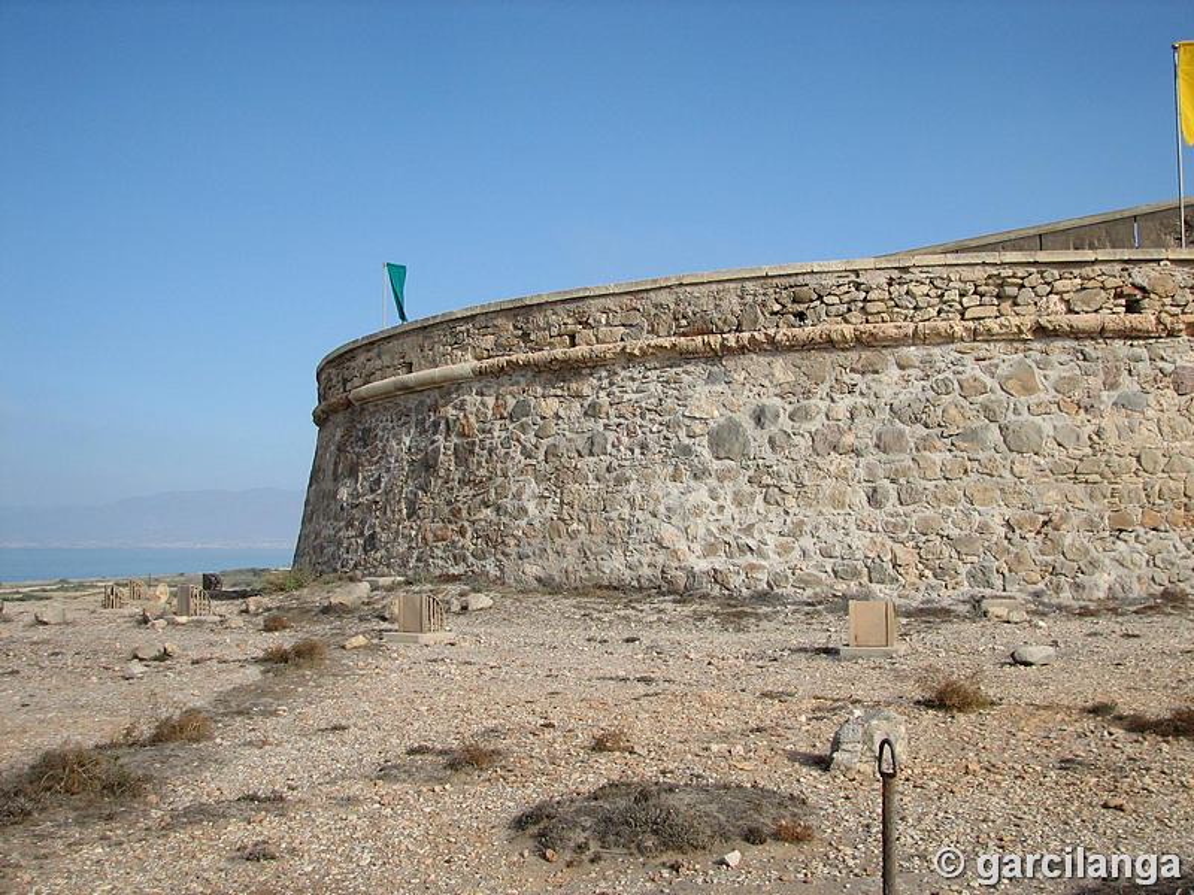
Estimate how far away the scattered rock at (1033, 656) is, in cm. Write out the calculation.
Opposite edges: (1010, 655), (1056, 655)
Real size ≈ 33.6 cm
Apparent size = 1056 - 1010 = 46 px
Focal length ≈ 1030 px
Depth = focal length * real size / apparent size = 1030 * 33.6 / 46 = 752.3 cm
